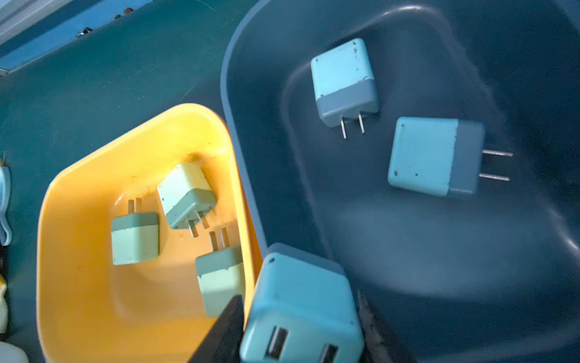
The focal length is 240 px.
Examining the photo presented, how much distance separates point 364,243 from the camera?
0.556ft

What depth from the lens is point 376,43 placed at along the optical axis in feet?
0.585

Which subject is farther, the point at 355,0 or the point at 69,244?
the point at 69,244

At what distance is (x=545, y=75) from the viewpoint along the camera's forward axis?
108mm

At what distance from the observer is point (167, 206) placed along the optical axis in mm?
221

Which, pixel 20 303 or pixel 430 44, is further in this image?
pixel 20 303

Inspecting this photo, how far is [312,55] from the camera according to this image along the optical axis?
198mm

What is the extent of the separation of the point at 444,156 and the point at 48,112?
1.834 ft

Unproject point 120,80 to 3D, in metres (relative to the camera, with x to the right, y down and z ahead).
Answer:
(-0.226, -0.126, 0.321)

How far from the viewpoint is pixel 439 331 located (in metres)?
0.148

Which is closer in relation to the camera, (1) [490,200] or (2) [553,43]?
(2) [553,43]

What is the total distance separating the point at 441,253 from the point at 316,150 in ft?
0.351

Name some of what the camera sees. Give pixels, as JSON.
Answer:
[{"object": "teal-blue plug", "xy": [303, 318]}]

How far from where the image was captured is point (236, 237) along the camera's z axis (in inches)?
8.48

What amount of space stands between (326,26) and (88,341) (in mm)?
335

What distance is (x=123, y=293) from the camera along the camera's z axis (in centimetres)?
27.1

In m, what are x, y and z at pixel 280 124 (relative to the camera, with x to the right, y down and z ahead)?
(-0.007, -0.045, 0.201)

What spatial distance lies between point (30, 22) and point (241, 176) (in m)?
0.392
